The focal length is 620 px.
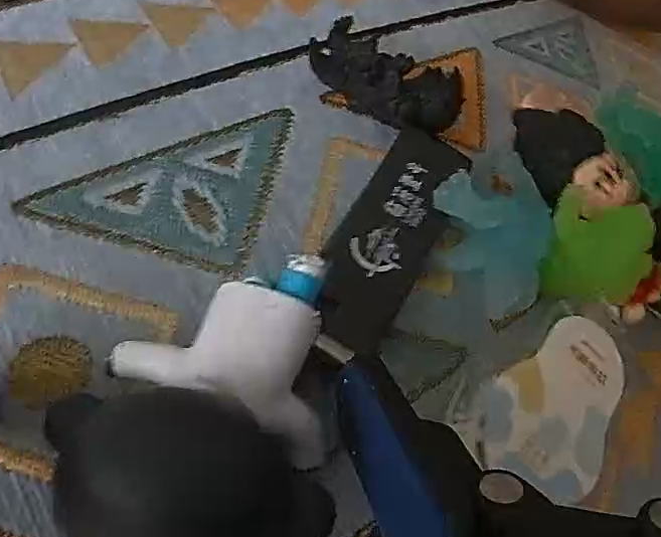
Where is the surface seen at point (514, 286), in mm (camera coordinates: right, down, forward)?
(47, 5, 151)

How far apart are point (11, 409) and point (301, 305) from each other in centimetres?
6.2

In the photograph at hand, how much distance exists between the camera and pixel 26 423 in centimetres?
11.1

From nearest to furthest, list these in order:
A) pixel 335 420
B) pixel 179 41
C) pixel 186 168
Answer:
pixel 335 420 < pixel 186 168 < pixel 179 41

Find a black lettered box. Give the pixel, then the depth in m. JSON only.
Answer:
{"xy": [391, 235], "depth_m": 0.152}

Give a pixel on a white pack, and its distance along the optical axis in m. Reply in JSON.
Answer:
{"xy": [562, 406], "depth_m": 0.139}

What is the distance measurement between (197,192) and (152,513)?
9.1 centimetres

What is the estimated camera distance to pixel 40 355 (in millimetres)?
119

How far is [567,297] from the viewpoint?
16.2 centimetres

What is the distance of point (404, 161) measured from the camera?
168 mm

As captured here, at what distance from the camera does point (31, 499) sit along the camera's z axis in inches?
4.10

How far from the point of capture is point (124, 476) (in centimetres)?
8.4

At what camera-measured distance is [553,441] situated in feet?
0.438

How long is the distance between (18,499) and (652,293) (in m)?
0.169

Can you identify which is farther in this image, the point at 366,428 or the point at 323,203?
the point at 323,203

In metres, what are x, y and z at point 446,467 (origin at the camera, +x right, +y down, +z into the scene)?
(0.018, 0.029, 0.087)

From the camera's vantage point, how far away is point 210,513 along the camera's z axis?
0.086 m

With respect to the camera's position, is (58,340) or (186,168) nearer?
(58,340)

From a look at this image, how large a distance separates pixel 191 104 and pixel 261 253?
0.052 metres
